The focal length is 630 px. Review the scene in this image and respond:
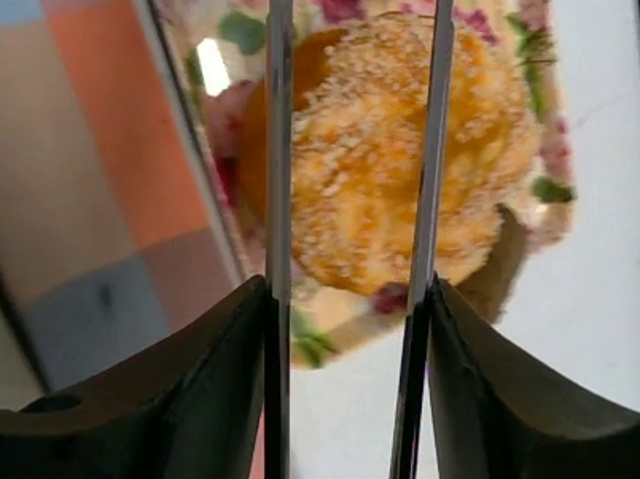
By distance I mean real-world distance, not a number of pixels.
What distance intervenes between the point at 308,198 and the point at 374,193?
0.027 metres

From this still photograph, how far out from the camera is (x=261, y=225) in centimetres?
30.5

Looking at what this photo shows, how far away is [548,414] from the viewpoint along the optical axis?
0.069 m

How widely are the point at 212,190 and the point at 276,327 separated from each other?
16.1 centimetres

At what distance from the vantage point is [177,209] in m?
0.286

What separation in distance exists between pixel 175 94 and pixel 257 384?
179 millimetres

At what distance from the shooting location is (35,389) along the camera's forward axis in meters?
0.261

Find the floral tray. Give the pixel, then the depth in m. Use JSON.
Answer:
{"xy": [234, 7], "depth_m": 0.280}

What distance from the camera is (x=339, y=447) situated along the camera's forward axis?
0.364m

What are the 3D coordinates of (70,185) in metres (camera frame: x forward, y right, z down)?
(0.266, -0.102, -0.022)

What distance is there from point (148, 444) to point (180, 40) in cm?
23.3

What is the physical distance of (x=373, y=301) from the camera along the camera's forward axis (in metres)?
0.348

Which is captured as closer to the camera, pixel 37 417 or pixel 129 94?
pixel 37 417

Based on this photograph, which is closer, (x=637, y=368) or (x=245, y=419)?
(x=245, y=419)

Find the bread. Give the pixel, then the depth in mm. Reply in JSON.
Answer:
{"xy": [359, 171], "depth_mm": 241}

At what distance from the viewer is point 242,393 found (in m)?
0.114

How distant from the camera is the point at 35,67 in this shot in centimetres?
25.1

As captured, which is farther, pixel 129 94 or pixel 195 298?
pixel 195 298

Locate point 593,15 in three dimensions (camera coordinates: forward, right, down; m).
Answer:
(0.378, 0.174, -0.143)
